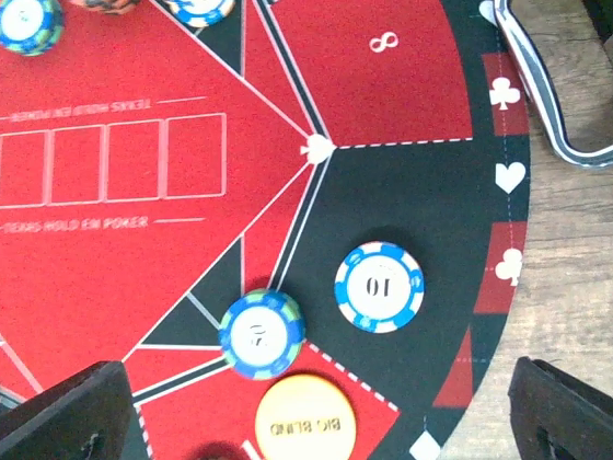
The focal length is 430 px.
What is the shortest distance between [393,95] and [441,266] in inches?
3.50

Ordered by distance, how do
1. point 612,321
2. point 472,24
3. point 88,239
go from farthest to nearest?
1. point 88,239
2. point 472,24
3. point 612,321

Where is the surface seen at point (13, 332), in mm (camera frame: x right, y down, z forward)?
(-169, 59, 245)

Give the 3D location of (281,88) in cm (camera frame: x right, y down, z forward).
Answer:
(-1.3, -7.6, 22.8)

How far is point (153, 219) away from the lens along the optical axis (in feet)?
0.771

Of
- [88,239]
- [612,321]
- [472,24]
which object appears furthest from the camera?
[88,239]

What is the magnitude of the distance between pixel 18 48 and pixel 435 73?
0.241 metres

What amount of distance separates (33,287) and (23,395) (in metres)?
0.061

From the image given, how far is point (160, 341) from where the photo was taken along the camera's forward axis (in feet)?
0.744

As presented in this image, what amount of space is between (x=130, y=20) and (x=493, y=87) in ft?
0.680

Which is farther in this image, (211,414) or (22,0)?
(22,0)

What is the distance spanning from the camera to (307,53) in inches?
8.96

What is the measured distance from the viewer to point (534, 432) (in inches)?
3.27

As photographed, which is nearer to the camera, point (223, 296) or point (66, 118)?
point (223, 296)

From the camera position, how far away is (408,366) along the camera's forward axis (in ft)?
0.659

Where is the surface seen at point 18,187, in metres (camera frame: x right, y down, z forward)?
(-0.172, -0.025, 0.255)

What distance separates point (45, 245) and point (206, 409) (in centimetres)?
13.3

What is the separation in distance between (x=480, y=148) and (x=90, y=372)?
18.8cm

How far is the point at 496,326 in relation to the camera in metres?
0.195

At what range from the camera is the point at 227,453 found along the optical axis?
0.214 meters

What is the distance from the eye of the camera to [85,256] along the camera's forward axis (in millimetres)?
241

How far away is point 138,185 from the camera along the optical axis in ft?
0.784

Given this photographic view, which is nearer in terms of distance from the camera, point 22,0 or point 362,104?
point 362,104
